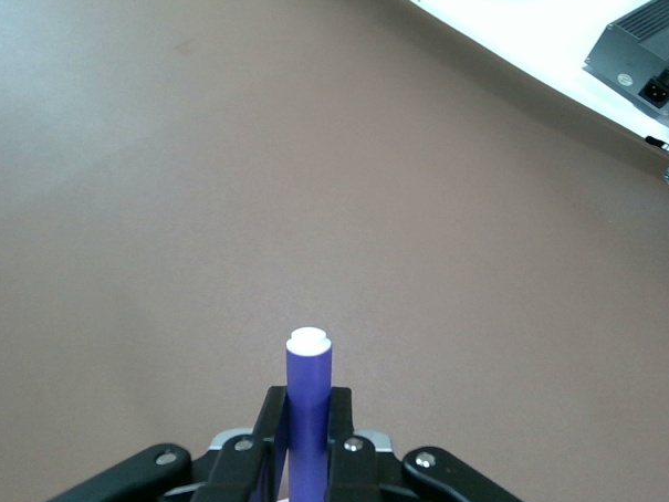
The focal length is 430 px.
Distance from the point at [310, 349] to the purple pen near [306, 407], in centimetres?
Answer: Approximately 2.1 centimetres.
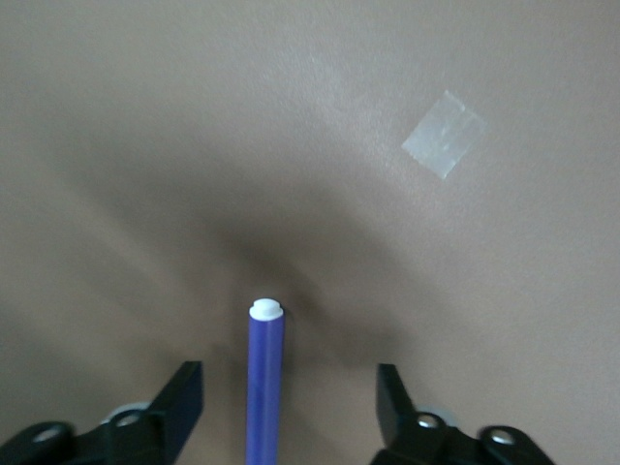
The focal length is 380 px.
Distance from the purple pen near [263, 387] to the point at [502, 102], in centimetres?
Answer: Approximately 16.3 centimetres.
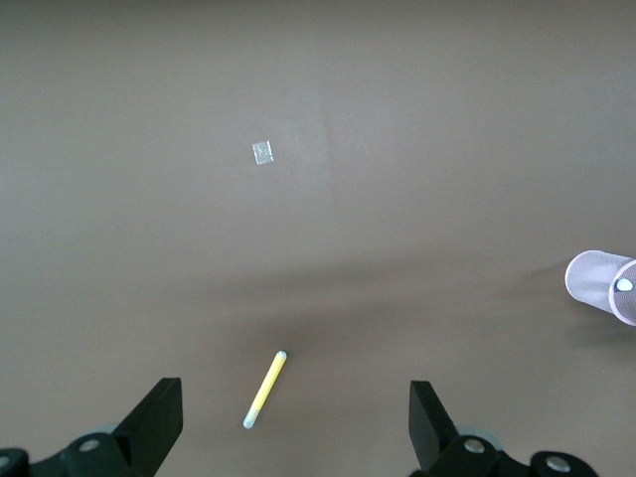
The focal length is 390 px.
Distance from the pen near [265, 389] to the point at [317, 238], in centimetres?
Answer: Approximately 24.1 centimetres.
